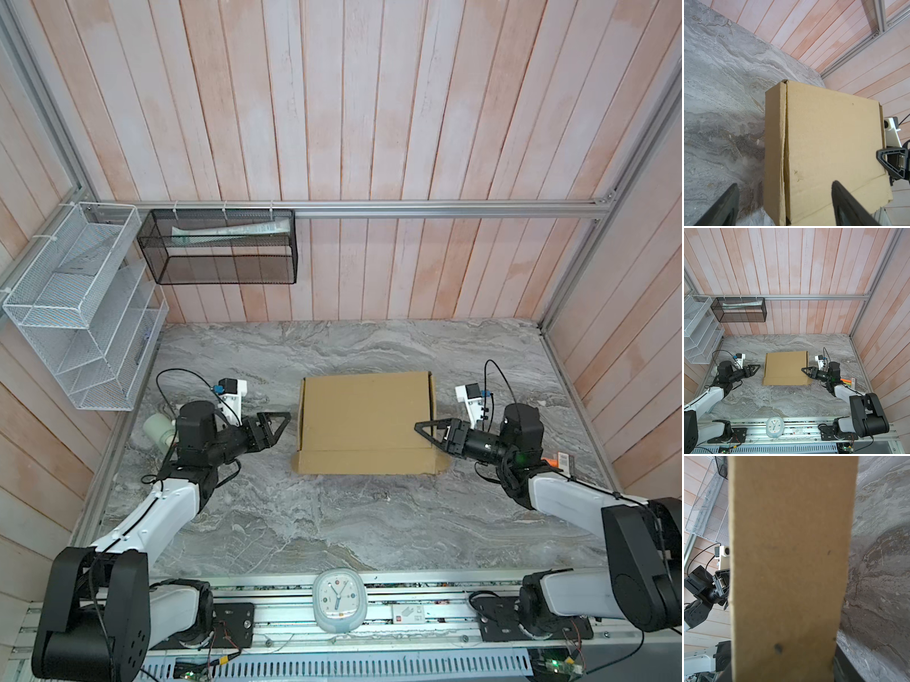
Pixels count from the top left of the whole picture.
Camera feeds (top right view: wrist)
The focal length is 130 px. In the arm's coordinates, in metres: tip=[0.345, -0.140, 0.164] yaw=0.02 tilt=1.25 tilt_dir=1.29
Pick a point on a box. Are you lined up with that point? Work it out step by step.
Box: at (833, 137)
Where the gripper would land if lowered straight down: (714, 207)
Offset right in the picture ≈ 0.104 m
Offset up in the picture ≈ 0.080 m
Picture right, in the arm's axes = (cos(yaw), sin(yaw)) = (cos(0.02), sin(0.02)) = (1.000, 0.020)
Picture up, in the arm's axes = (-sin(yaw), cos(yaw)) = (-0.020, 1.000)
Move = offset right * picture right + offset up * picture up = 0.104 * (1.000, 0.020) + 0.080 * (-0.020, 1.000) = (0.102, 0.082) m
Target = tip + move = (0.345, -0.140) + (0.102, 0.082) = (0.447, -0.058) m
Length of the move = sqrt(0.102^2 + 0.082^2) = 0.131 m
Lined up (within 0.02 m)? 0.131 >= 0.02, so no
